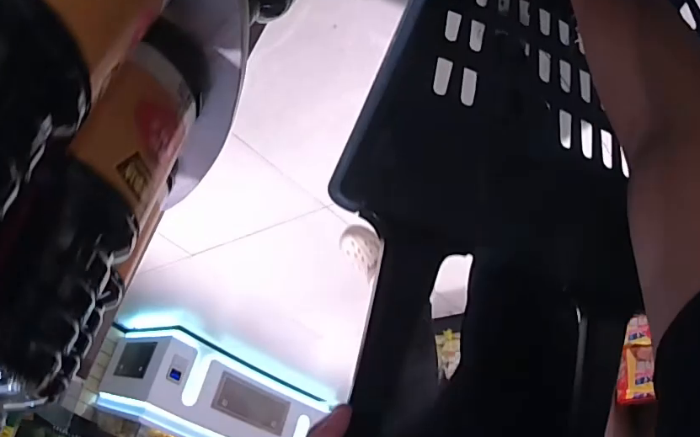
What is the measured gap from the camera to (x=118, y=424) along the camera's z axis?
2.605 m

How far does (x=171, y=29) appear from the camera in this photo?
311mm

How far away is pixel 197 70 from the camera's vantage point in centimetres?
33.9

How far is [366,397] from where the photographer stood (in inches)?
15.07

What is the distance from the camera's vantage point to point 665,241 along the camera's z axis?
23.5 cm

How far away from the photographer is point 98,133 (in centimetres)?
25.6

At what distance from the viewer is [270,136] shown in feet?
4.169
